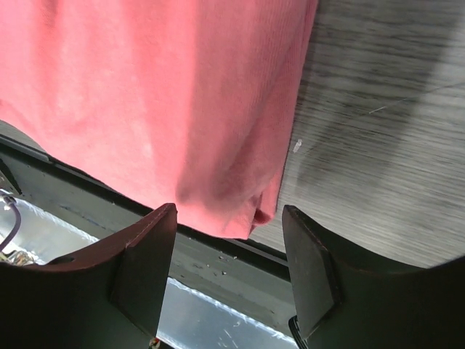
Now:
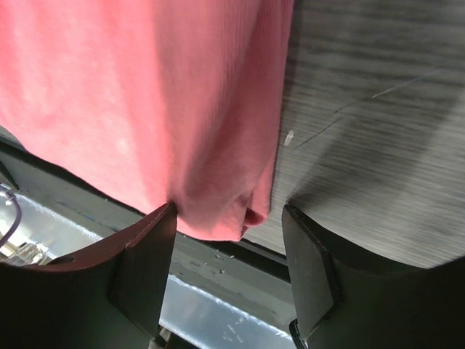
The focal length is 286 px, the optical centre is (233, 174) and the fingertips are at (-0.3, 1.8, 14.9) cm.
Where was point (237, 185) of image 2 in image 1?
[255, 186]
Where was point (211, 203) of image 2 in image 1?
[231, 202]
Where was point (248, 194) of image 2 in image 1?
[259, 195]
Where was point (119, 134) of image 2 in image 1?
[147, 140]
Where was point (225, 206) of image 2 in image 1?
[241, 204]
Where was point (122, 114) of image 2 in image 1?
[152, 122]
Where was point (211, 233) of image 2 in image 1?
[224, 230]
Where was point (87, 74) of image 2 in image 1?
[125, 86]
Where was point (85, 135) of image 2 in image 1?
[112, 140]
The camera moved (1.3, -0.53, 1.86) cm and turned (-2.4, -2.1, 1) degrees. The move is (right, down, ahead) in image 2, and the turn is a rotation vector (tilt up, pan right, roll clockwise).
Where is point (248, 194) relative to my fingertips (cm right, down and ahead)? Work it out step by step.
Match in image 1: (259, 195)
Lens distortion: small
Without the rotation = (259, 195) rotated by (2.4, 2.1, -1) degrees = (270, 182)
Parallax in x = 270 - 248 = 22 px
Pixels from centre = 270 - 233 = 37 px
Depth = (focal length * move right - pixels from centre * move ahead) / parallax = (286 * 1.3 - 37 * 1.86) / 22 = (371.8 - 68.82) / 22 = 302.98 / 22 = 13.8 cm
Right of the camera = (x - centre x) * depth / focal length = (248 - 233) * 13.8 / 286 = 0.7 cm
Down from the camera = (y - centre y) * depth / focal length = (194 - 174) * 13.8 / 286 = 1.0 cm
From the fingertips = (right, down, depth) - fingertips = (0.7, 1.0, 13.8) - (-0.3, 1.8, 14.9) = (1.0, -0.8, -1.1) cm
Between the fingers? maybe
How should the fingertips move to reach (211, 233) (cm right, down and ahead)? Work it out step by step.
Match in image 1: (224, 230)
Lens distortion: small
Without the rotation = (224, 230) rotated by (2.4, 2.1, -1) degrees = (235, 218)
Parallax in x = 235 - 211 = 24 px
Pixels from centre = 235 - 233 = 2 px
Depth = (focal length * move right - pixels from centre * move ahead) / parallax = (286 * 1.3 - 2 * 1.86) / 24 = (371.8 - 3.72) / 24 = 368.08 / 24 = 15.3 cm
Right of the camera = (x - centre x) * depth / focal length = (211 - 233) * 15.3 / 286 = -1.2 cm
Down from the camera = (y - centre y) * depth / focal length = (233 - 174) * 15.3 / 286 = 3.2 cm
From the fingertips = (right, down, depth) - fingertips = (-1.2, 3.2, 15.3) - (-0.3, 1.8, 14.9) = (-0.9, 1.4, 0.4) cm
Between the fingers? maybe
